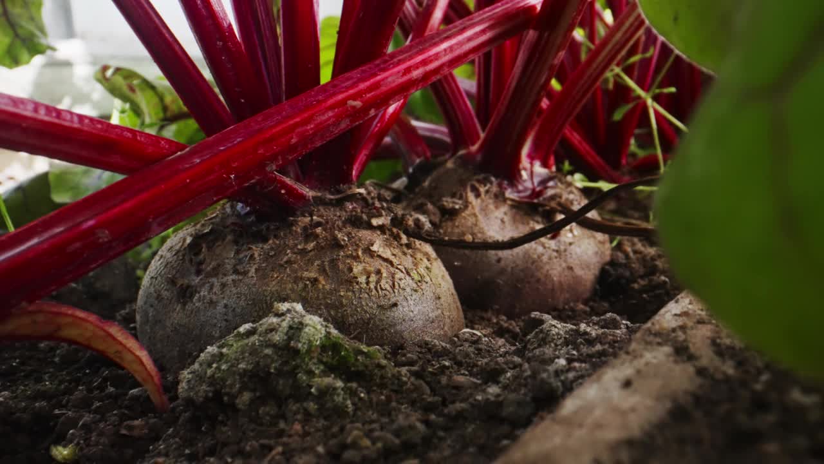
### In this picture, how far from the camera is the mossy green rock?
about 18.3 cm

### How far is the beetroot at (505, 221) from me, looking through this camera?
about 27.9 cm

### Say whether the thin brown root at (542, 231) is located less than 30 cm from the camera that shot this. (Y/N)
Y

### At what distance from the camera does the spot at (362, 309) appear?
about 21.2 cm

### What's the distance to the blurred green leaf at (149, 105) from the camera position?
about 35.0 cm

